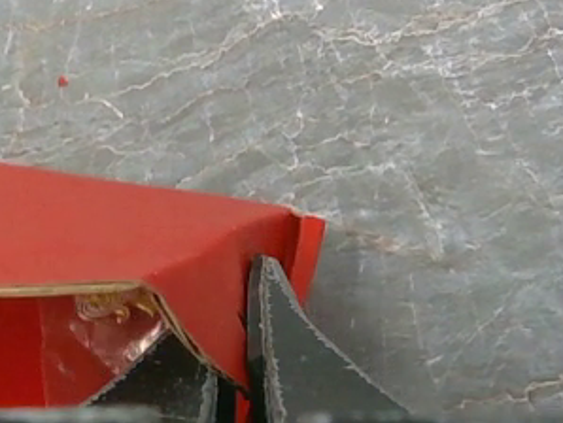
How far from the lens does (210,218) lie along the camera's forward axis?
159mm

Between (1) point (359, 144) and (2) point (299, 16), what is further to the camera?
(2) point (299, 16)

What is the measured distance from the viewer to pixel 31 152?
0.230 m

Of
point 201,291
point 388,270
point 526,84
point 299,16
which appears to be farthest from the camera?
point 299,16

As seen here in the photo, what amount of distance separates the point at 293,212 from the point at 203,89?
0.063 metres

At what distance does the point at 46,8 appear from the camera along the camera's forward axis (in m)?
0.258

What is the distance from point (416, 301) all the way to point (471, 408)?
0.030 metres

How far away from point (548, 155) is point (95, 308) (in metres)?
0.130

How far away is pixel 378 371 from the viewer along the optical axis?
0.610ft

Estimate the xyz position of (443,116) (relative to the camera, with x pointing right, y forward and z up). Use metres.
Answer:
(0.048, 0.219, 0.028)

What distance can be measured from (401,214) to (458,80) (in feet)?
0.162

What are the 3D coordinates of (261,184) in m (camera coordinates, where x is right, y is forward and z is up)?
(-0.006, 0.215, 0.008)

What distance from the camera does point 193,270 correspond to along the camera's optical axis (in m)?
0.117

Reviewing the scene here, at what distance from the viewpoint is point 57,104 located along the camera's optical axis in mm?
237

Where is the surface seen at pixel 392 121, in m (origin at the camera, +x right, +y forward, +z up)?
(0.033, 0.220, 0.027)

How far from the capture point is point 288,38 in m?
0.239

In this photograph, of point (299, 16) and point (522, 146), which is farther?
point (299, 16)

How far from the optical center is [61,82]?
242 millimetres

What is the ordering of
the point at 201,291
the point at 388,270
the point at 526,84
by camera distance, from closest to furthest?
the point at 201,291 < the point at 388,270 < the point at 526,84

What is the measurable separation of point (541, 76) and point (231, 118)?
0.094m

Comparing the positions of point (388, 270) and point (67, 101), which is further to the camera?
point (67, 101)

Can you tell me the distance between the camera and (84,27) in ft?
0.828

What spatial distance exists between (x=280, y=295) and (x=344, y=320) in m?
0.073
